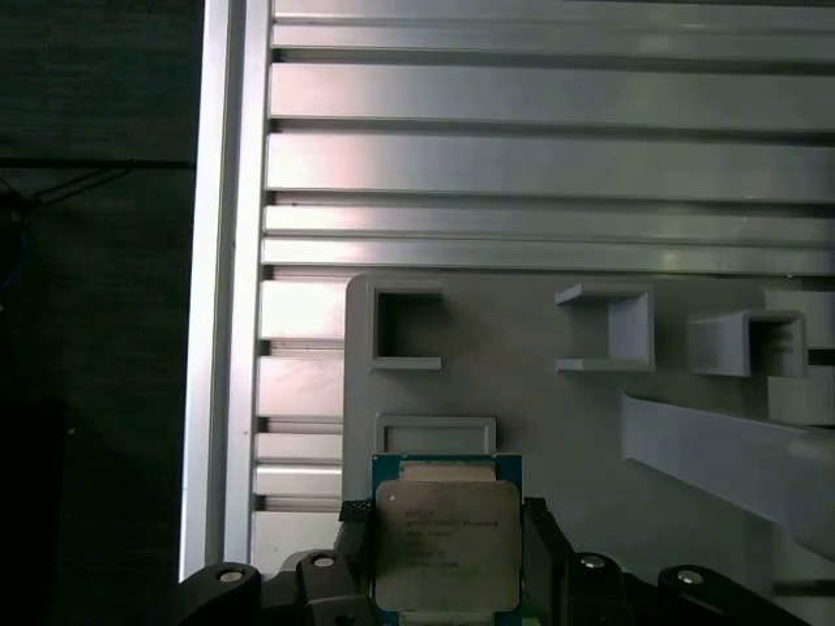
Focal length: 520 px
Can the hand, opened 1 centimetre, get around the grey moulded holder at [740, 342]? No.
